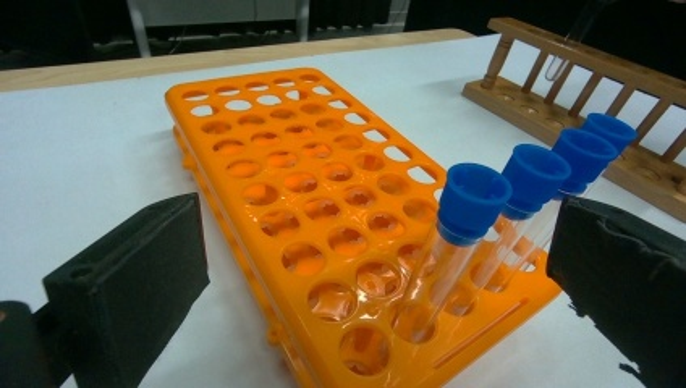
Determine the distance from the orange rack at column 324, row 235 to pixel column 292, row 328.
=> 1.8 inches.
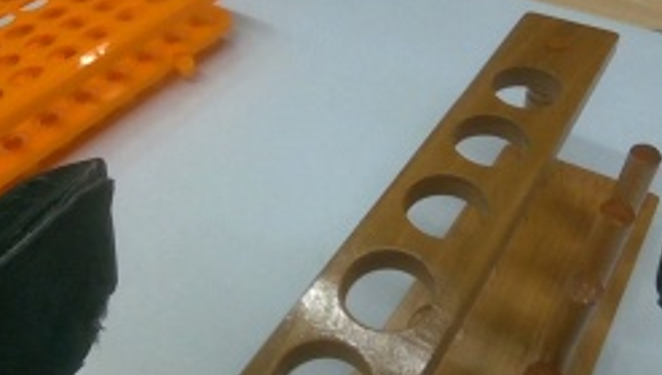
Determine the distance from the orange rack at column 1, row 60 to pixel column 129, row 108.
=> 2.8 inches.
